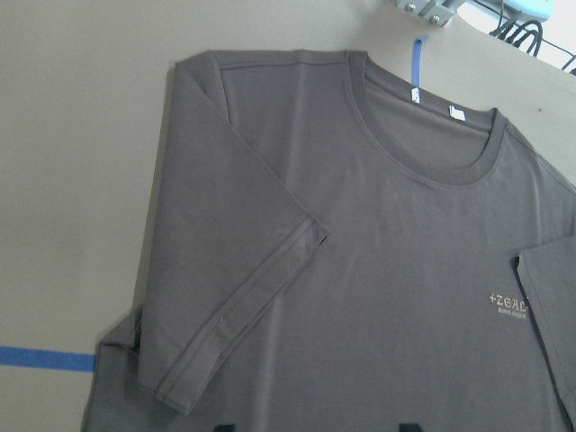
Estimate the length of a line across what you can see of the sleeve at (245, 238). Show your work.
Real size ≈ 12.3 cm
Edges: (155, 227), (316, 248)
Apparent size = √((316 − 155)² + (248 − 227)²) = 162 px
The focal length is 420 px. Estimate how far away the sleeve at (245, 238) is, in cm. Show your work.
Depth = focal length × real size ÷ apparent size = 420 × 12.3 ÷ 162 = 31.9 cm
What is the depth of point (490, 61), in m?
0.492
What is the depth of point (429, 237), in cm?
38.5
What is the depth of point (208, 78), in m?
0.338
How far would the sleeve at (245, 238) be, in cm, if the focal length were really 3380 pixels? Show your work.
Depth = focal length × real size ÷ apparent size = 3380 × 12.3 ÷ 162 = 256.6 cm
